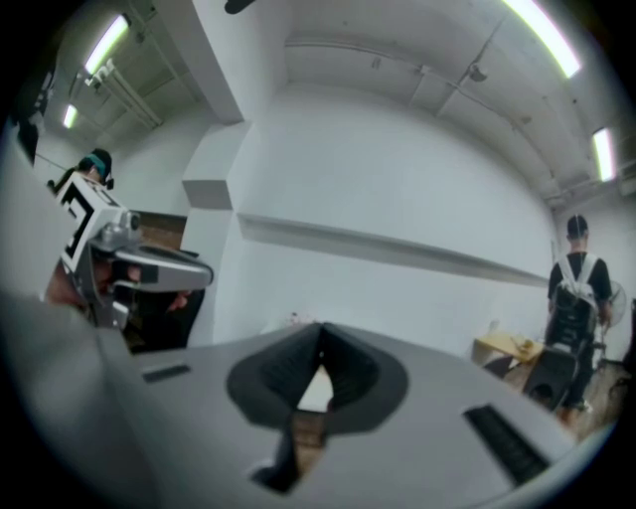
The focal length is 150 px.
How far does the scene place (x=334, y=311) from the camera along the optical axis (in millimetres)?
975

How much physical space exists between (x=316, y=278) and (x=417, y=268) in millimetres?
755

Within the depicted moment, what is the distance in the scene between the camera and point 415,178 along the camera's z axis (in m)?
0.913

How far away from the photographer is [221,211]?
2.724 ft

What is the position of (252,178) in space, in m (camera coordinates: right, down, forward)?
(-0.452, -0.487, 0.889)

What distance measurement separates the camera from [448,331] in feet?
3.116

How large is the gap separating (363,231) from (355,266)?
0.266m

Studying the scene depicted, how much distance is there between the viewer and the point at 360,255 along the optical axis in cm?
100.8

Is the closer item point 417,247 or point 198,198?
point 198,198

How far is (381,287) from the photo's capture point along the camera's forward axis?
3.247ft

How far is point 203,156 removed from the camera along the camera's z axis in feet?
2.367

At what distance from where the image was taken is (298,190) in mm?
882

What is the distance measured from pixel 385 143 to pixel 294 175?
2.409 feet

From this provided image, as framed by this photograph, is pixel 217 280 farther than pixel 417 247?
No

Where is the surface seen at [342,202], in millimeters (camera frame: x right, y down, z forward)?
(131, -299, 879)

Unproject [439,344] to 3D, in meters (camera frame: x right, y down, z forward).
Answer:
(0.999, 0.782, 0.940)

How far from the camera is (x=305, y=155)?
0.911 m

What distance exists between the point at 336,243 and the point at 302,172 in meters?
0.518

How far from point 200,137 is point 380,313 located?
2.278 m

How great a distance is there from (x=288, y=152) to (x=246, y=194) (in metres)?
0.406

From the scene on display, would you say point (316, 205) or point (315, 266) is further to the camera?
point (315, 266)
